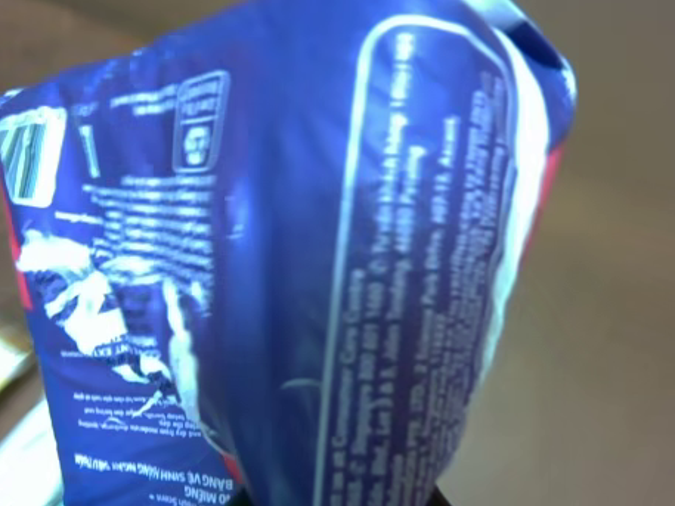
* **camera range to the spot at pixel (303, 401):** 6 centimetres
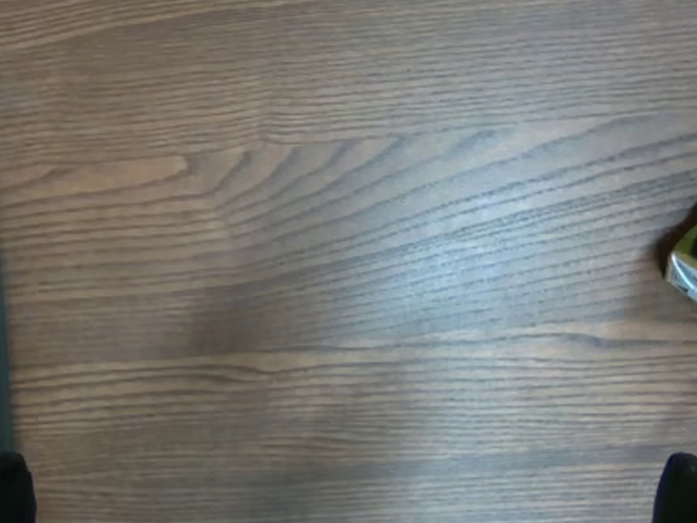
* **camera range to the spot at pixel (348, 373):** 35 centimetres
